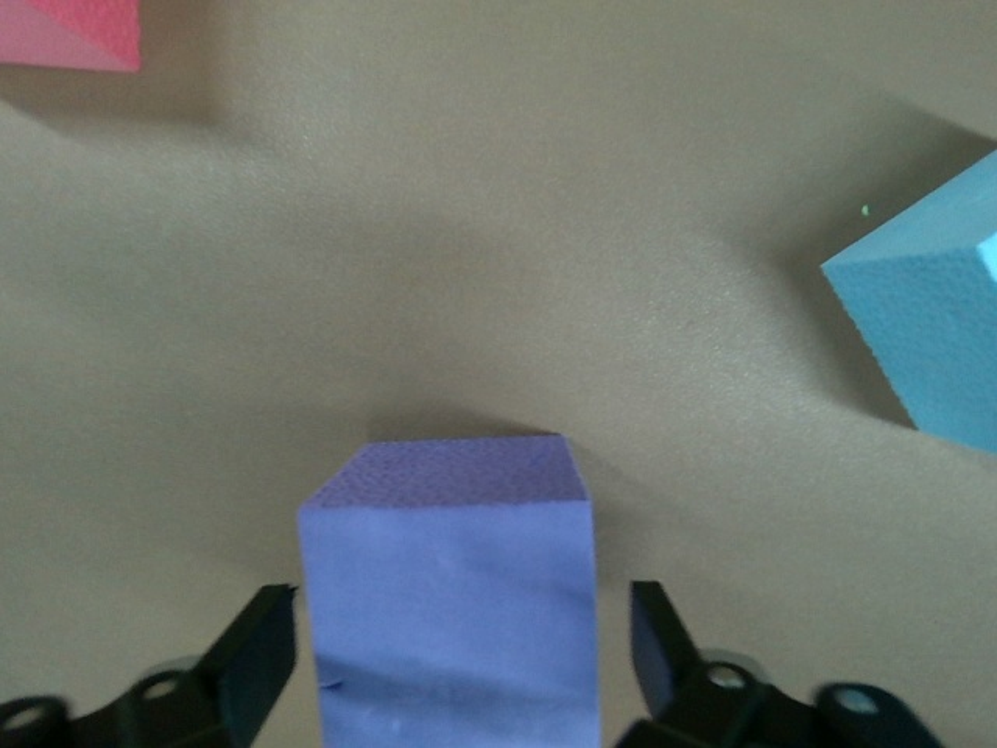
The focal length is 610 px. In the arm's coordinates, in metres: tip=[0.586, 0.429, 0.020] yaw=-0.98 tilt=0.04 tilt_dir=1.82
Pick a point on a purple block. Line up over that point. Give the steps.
Purple block: pixel (449, 585)
Spot straight below the gripper: (462, 595)
Error right in the picture ≈ 0.003 m
Error up in the picture ≈ 0.024 m
Picture right, in the arm's axes = (cos(yaw), sin(yaw)) = (cos(-0.98), sin(-0.98)) = (0.557, -0.830)
Picture up, in the arm's axes = (-sin(yaw), cos(yaw)) = (0.830, 0.557)
Move = error right × picture right + error up × picture up = 0.003 × (0.557, -0.830) + 0.024 × (0.830, 0.557) = (0.022, 0.011) m
New position = tip + move = (0.586, 0.429) + (0.022, 0.011) = (0.608, 0.440) m
Distance to move = √(0.022² + 0.011²) = 0.025 m
Lined up already (within 0.02 m)? 0.025 ≥ 0.02, so no
